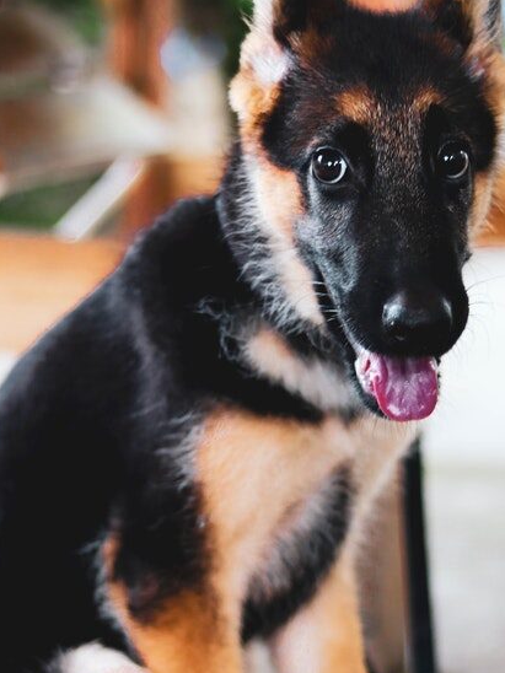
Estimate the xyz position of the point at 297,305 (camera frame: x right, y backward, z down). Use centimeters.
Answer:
(7, -233, -5)

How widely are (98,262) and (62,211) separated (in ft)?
20.8

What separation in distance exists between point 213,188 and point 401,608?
141 centimetres

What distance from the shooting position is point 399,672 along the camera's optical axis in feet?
11.5

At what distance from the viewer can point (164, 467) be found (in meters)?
2.24

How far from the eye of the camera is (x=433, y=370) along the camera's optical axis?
2128 millimetres

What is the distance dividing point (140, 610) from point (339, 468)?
1.37 feet

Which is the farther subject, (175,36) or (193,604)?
(175,36)

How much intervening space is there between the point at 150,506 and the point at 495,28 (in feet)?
3.14

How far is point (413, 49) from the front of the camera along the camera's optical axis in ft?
7.26

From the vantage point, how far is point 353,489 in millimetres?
2454

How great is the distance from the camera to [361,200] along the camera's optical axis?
209cm

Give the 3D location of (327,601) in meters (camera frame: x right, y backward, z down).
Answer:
(0.13, -2.54, 0.47)

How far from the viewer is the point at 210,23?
11.1 meters

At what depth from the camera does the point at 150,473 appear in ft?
7.38

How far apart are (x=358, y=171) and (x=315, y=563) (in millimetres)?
741

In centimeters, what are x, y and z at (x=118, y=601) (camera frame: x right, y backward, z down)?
(-21, -225, 42)

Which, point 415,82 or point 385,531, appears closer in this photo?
point 415,82

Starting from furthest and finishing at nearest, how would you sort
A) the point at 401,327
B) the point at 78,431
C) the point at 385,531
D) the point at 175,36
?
the point at 175,36 → the point at 385,531 → the point at 78,431 → the point at 401,327

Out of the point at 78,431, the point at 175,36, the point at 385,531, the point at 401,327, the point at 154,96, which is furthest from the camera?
the point at 175,36

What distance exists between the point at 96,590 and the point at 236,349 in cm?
46

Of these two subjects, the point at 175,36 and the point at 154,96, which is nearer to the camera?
the point at 154,96

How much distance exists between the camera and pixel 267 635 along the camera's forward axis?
254cm
